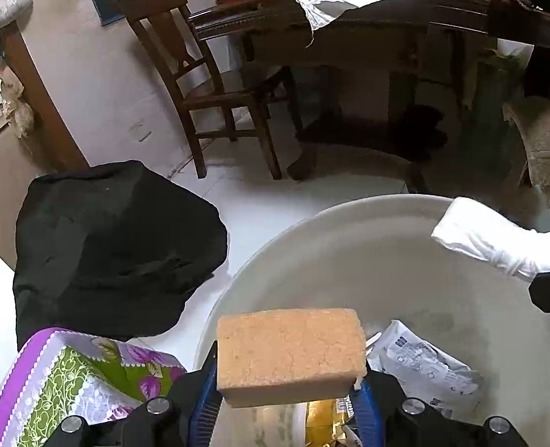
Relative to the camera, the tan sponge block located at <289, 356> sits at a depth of 0.087m.
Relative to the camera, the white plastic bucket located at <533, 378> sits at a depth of 0.146m.
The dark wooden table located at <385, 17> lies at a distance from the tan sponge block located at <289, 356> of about 0.515m.
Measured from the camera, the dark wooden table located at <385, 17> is 0.384m away.
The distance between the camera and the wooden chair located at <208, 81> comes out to 1.271m.
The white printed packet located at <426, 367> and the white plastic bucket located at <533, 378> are 0.121m apart.
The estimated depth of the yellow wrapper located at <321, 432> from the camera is 0.250m.
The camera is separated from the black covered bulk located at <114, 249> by 0.807m.
